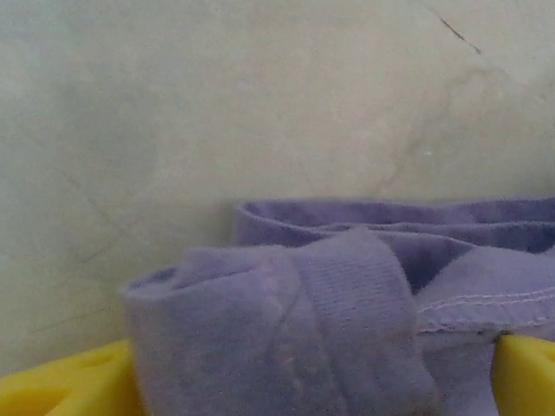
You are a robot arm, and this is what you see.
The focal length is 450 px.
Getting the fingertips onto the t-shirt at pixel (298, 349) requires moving 0.2 inches to the left, 0.9 inches up and 0.7 inches back.
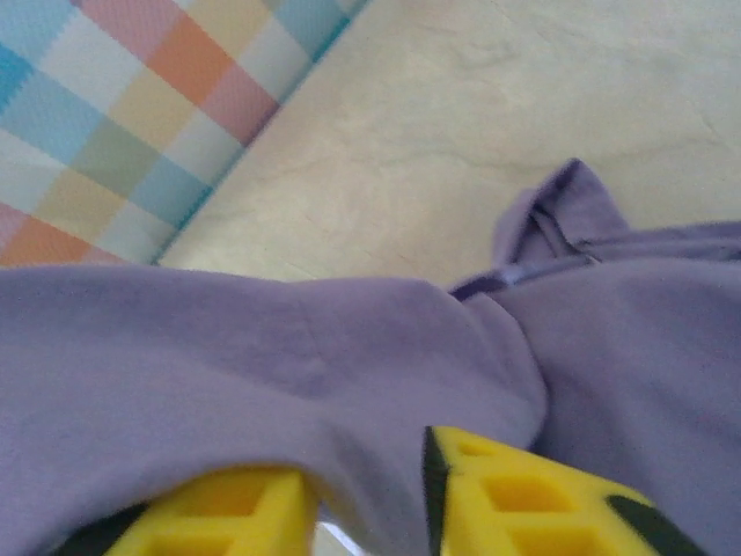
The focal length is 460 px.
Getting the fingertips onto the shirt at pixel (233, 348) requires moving 1.3 inches to the left, 0.3 inches up and 1.0 inches forward.
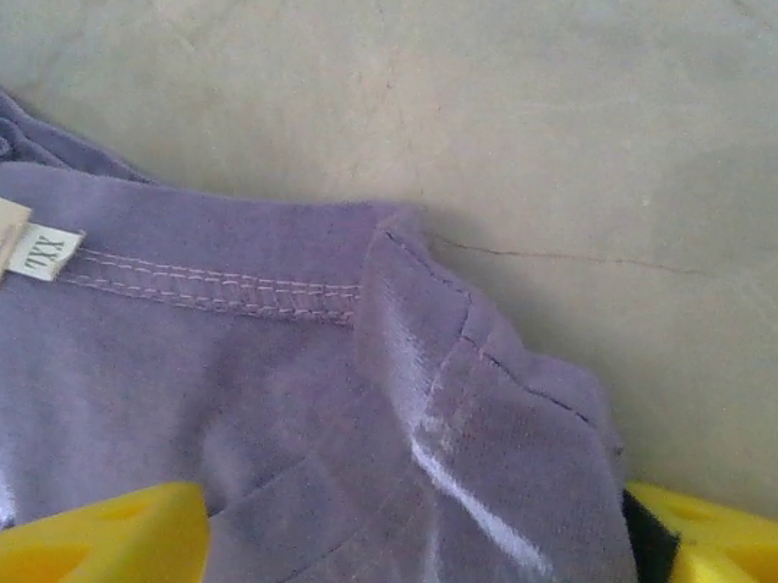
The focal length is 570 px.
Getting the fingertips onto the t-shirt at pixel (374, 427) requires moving 0.2 inches to the left, 0.6 inches up and 0.2 inches forward.
